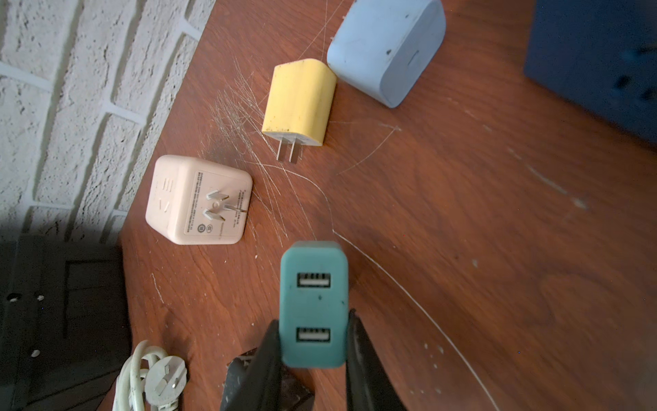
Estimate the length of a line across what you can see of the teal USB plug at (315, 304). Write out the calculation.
Actual size ≈ 2.4 cm
Edges: (280, 303), (348, 305)
Apparent size = √((348 - 280)² + (305 - 303)²) = 68 px
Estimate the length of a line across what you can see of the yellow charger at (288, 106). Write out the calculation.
Actual size ≈ 4.2 cm
Edges: (267, 102), (329, 116)
Apparent size = √((329 - 267)² + (116 - 102)²) = 64 px
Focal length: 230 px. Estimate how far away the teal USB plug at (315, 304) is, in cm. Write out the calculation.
Distance from the camera = focal length · actual size / apparent size = 230 · 2.4 / 68 = 8.1 cm
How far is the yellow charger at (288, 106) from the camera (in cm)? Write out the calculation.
Distance from the camera = focal length · actual size / apparent size = 230 · 4.2 / 64 = 15.1 cm
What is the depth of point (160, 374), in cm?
20.5
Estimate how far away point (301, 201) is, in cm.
15.8
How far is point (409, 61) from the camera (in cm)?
10.9
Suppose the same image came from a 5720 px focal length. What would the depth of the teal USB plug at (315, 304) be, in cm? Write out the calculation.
Distance from the camera = focal length · actual size / apparent size = 5720 · 2.4 / 68 = 201.9 cm
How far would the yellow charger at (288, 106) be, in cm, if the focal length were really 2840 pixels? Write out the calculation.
Distance from the camera = focal length · actual size / apparent size = 2840 · 4.2 / 64 = 186.4 cm
